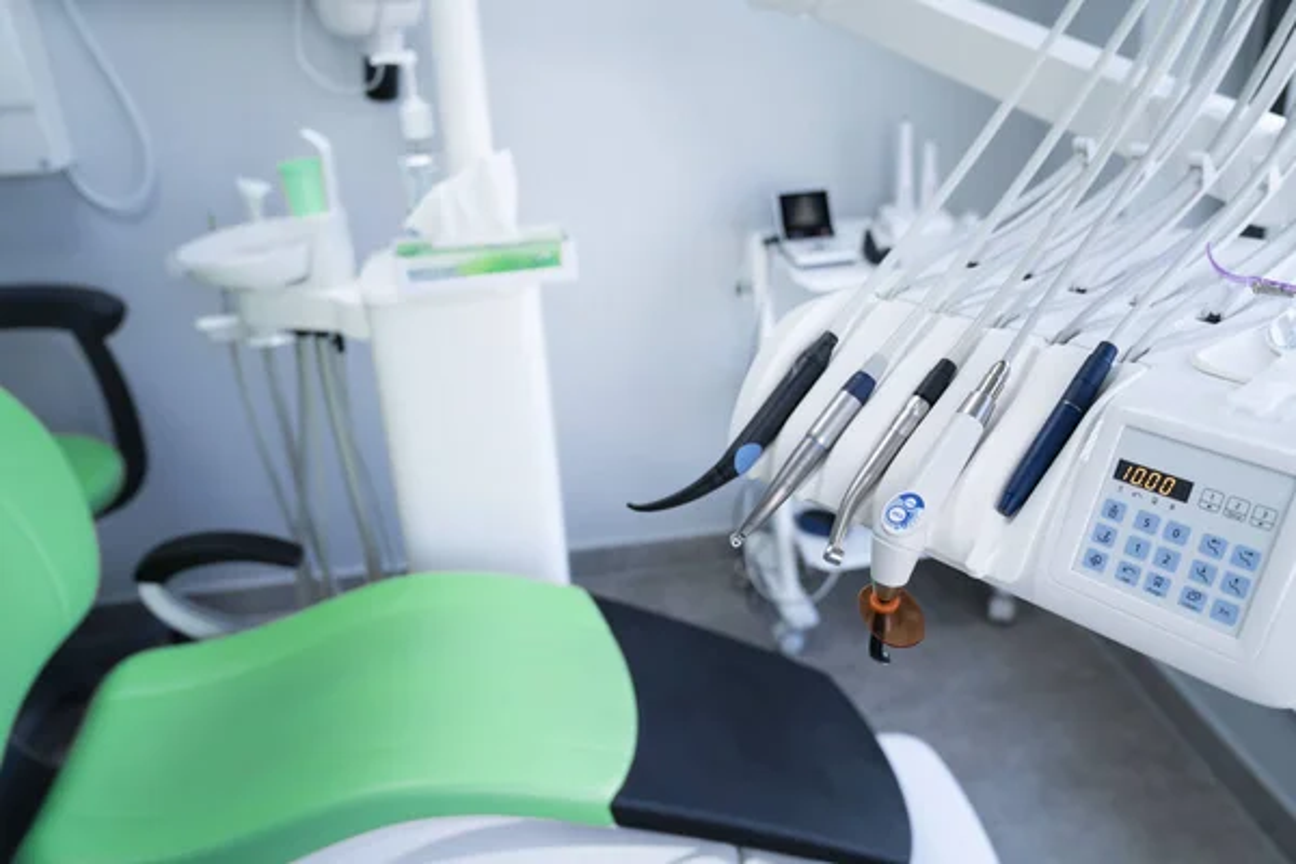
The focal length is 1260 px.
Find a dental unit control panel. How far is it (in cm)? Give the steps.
Position in the image: (1184, 530)
Edges: (1096, 504), (1269, 554)
Size in the image = √((1269 - 1096)² + (554 - 504)²) = 180 px
True size ≈ 12.7 cm
Distance = focal length · true size / size in the image = 1260 · 12.7 / 180 = 88.9 cm
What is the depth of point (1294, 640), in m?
0.860
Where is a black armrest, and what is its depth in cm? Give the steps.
Position in the image: (214, 554)
Edges: (141, 562), (301, 547)
Size in the image = √((301 - 141)² + (562 - 547)²) = 161 px
True size ≈ 25.2 cm
Distance = focal length · true size / size in the image = 1260 · 25.2 / 161 = 197.2 cm
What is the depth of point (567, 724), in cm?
167.7
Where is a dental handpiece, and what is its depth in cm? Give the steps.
Position in the image: (932, 484)
Edges: (875, 584), (1005, 361)
Size in the image = √((1005 - 875)² + (584 - 361)²) = 258 px
True size ≈ 19.0 cm
Distance = focal length · true size / size in the image = 1260 · 19.0 / 258 = 92.8 cm
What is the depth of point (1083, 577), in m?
0.923
